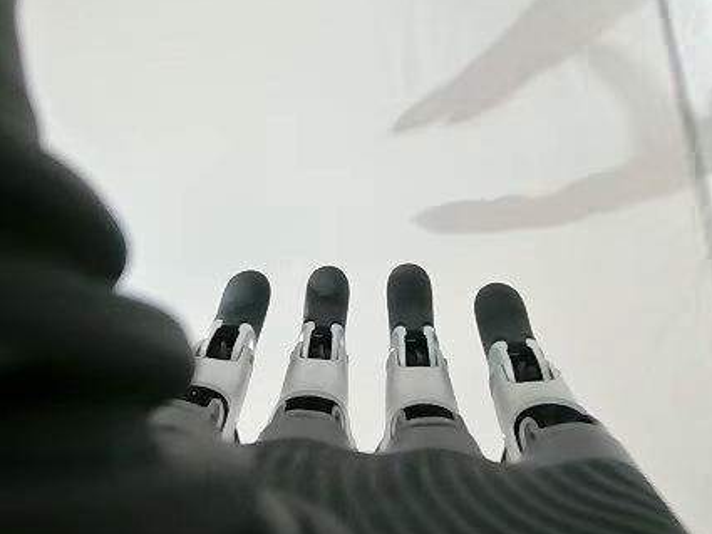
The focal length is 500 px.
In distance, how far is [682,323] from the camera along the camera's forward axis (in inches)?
16.97

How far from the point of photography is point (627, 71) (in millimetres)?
386

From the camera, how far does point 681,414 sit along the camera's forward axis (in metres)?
0.426

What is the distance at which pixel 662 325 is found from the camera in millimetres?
410

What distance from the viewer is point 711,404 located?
469 mm

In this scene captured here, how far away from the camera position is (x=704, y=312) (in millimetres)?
460

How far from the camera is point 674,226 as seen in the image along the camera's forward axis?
1.384ft
